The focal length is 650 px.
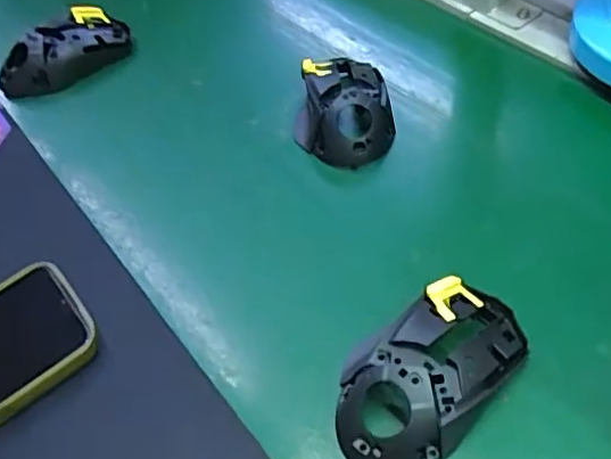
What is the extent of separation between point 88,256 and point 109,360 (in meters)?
0.084

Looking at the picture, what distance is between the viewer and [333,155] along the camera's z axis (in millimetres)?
468

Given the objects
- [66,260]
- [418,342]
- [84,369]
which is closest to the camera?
[418,342]

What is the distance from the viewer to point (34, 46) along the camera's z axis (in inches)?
22.67

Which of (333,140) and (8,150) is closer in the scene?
(333,140)

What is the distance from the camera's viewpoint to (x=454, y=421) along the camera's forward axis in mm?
319

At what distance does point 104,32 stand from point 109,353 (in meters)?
0.325

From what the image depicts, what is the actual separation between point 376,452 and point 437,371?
5.0cm

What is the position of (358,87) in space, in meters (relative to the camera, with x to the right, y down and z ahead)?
(0.040, -0.106, 0.477)

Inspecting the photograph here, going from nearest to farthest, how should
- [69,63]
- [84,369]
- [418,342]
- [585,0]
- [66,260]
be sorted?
[418,342] → [84,369] → [66,260] → [585,0] → [69,63]

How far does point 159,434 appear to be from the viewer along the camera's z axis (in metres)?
0.348

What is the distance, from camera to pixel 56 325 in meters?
0.404

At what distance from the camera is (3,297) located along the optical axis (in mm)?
403

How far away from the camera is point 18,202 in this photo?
1.594ft

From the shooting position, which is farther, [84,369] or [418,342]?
[84,369]

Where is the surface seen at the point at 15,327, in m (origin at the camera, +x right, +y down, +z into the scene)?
(-0.169, 0.057, 0.401)

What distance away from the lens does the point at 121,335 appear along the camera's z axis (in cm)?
39.2

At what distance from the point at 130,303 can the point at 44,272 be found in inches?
2.15

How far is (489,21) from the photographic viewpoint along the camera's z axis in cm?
55.0

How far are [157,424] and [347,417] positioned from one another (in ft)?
0.326

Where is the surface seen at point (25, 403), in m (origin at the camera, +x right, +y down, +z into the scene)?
(-0.147, 0.092, 0.365)

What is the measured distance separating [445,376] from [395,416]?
0.040 metres
